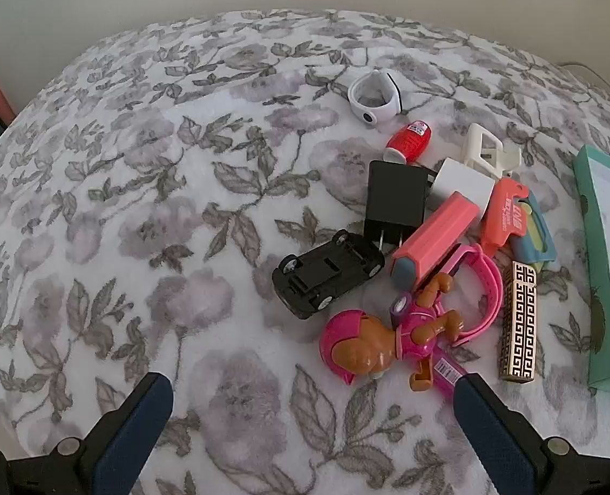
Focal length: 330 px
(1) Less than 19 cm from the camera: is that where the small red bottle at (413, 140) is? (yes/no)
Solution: no
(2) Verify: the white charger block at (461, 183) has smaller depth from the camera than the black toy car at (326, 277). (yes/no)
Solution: no
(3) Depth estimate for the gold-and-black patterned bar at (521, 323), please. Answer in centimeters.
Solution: approximately 17.3 cm
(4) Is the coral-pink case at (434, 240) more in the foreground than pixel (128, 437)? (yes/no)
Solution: no
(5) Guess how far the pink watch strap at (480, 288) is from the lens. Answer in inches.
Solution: approximately 8.0 in
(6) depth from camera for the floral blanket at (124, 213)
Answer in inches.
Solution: approximately 10.4 in
